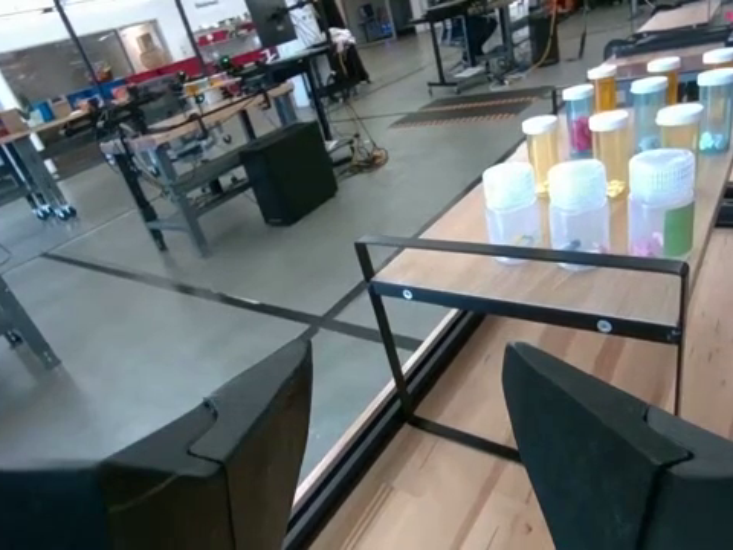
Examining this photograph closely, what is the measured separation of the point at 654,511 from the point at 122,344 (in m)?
2.711

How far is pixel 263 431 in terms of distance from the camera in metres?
0.069

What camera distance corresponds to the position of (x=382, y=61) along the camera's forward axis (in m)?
5.432

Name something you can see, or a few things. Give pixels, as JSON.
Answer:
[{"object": "bottles", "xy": [614, 159]}]

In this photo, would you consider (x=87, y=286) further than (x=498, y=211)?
Yes

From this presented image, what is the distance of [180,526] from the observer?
1.80 inches

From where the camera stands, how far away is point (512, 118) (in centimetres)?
388.8

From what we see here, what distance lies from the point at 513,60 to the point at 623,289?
5186 mm

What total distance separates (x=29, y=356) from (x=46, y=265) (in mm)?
1383

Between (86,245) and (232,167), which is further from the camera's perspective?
(86,245)

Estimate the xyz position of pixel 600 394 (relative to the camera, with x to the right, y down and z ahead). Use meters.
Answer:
(0.037, 0.019, 0.078)

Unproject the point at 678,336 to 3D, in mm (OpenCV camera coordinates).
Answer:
(151, 30, 235)

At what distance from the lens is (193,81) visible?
11.302 feet

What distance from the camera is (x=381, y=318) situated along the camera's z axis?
0.375 meters

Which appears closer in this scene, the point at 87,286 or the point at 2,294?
the point at 2,294

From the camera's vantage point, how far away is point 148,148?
9.960 ft

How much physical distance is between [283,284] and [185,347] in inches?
22.89

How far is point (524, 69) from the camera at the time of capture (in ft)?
16.025
